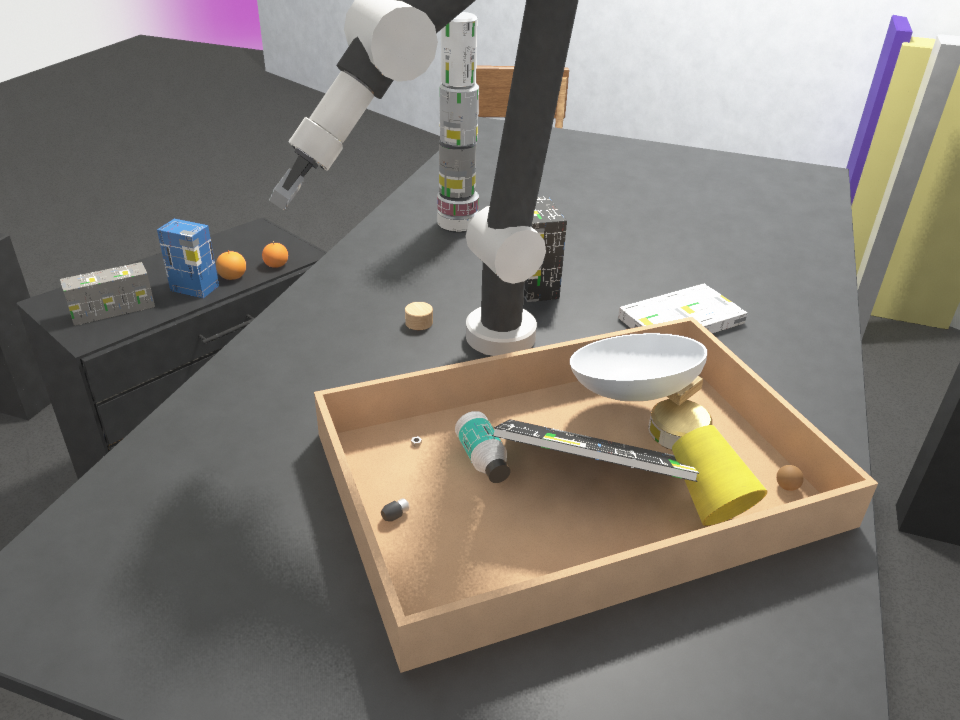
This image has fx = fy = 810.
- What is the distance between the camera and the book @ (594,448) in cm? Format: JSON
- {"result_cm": 97.3}
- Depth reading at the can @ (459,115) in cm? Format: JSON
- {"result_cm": 153.0}
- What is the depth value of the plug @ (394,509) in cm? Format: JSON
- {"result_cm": 99.4}
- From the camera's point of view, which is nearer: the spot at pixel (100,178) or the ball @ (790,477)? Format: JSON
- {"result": "ball @ (790,477)"}
